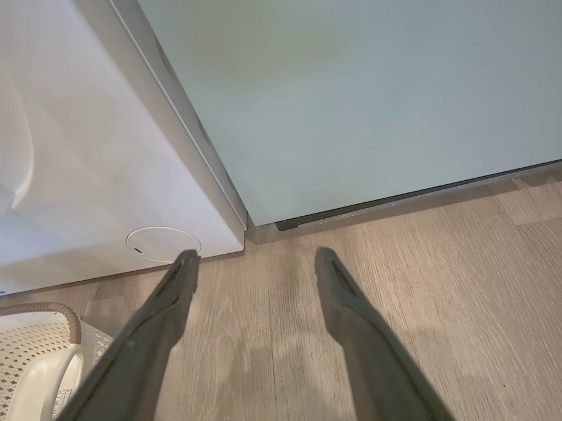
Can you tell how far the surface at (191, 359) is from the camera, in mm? around 404 mm
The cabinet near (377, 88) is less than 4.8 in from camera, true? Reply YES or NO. NO
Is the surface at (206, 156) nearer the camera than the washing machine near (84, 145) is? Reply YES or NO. NO
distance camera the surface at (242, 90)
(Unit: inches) around 9.4 in
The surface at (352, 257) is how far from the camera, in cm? around 44.6 cm
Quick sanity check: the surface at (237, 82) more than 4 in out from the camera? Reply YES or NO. YES
